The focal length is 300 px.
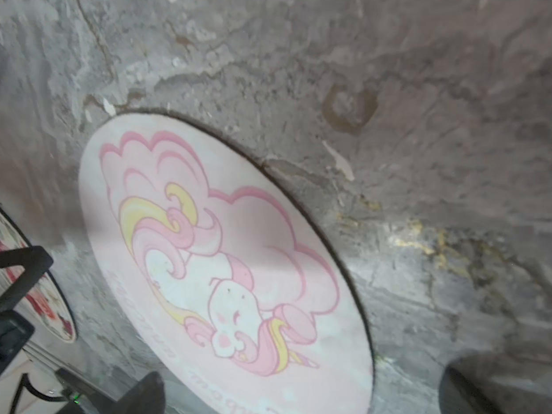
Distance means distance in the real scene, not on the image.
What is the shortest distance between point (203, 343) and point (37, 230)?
0.176 m

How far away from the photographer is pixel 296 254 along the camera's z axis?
0.105m

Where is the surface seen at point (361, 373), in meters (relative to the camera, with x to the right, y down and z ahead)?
(0.033, 0.060, 0.109)

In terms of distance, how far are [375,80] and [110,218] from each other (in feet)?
0.528

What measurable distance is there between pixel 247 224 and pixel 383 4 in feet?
0.251

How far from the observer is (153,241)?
15.8 centimetres

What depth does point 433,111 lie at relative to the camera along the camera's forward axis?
63mm

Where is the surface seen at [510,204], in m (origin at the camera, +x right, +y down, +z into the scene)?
(0.052, -0.001, 0.061)

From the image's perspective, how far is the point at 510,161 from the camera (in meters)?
0.058

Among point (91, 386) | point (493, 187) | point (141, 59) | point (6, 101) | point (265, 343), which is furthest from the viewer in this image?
point (91, 386)

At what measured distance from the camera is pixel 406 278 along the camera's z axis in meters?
0.083

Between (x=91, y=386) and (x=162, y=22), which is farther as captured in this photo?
(x=91, y=386)

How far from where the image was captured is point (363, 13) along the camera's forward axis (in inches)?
2.55

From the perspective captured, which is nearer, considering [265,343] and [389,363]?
[389,363]

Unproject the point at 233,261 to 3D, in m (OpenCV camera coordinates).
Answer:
(-0.018, 0.022, 0.127)

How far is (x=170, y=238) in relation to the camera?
14.8 cm

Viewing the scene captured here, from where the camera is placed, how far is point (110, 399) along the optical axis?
373 millimetres

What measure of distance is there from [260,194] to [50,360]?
0.575 metres

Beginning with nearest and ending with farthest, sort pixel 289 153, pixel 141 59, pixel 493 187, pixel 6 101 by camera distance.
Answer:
pixel 493 187
pixel 289 153
pixel 141 59
pixel 6 101

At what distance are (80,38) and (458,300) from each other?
159 millimetres

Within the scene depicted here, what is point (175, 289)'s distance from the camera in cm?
16.7

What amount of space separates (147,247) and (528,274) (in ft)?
0.533

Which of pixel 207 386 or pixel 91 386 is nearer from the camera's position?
pixel 207 386
